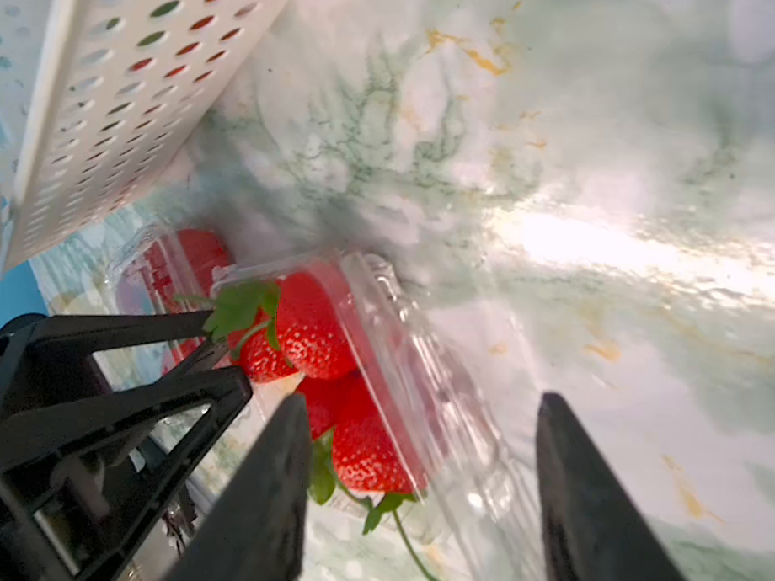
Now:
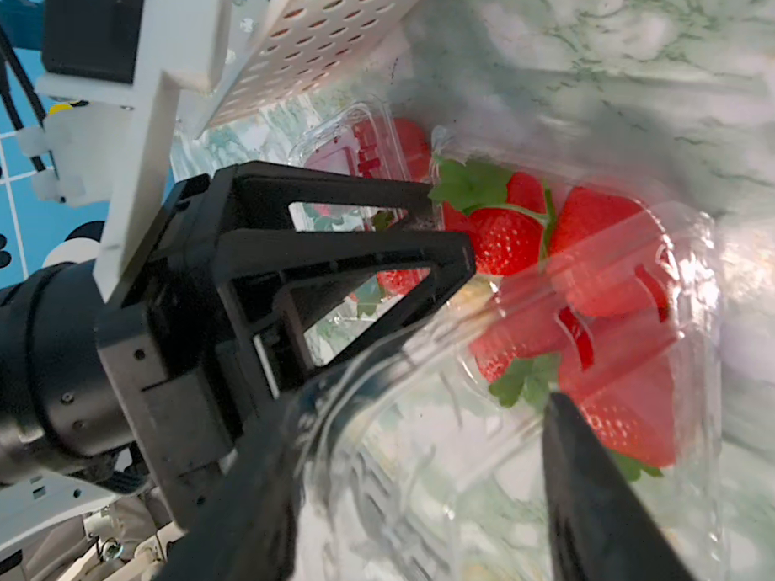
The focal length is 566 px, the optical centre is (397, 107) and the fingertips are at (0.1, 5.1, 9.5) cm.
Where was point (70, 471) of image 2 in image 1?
out of view
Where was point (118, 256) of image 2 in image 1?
out of view
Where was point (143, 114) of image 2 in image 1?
out of view
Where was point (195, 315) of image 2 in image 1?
out of view
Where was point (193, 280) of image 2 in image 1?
out of view
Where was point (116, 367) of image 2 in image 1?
out of view
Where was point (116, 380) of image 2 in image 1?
out of view
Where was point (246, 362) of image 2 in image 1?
[28, 535]
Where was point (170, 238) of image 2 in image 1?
out of view
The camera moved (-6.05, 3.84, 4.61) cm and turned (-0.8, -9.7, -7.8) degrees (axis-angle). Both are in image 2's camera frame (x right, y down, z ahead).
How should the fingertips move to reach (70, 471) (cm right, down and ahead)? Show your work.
Same point in image 1: out of view, so can't triangulate
Depth by eye ≈ 17.4 cm
Right of the camera ≈ -10.1 cm
Down from the camera ≈ 10.5 cm
Offset = (right, down, depth) − fingertips = (-10.1, 10.5, 17.4) − (0.1, 5.1, 9.5) = (-10.2, 5.4, 7.9) cm
Between the fingers? no
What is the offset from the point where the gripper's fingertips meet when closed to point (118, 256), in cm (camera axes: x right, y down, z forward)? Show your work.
Same point in image 1: out of view, so can't triangulate
Depth by eye ≈ 15.9 cm
Right of the camera ≈ -7.9 cm
Down from the camera ≈ 3.9 cm
Offset = (right, down, depth) − fingertips = (-7.9, 3.9, 15.9) − (0.1, 5.1, 9.5) = (-8.0, -1.2, 6.4) cm
Between the fingers? no
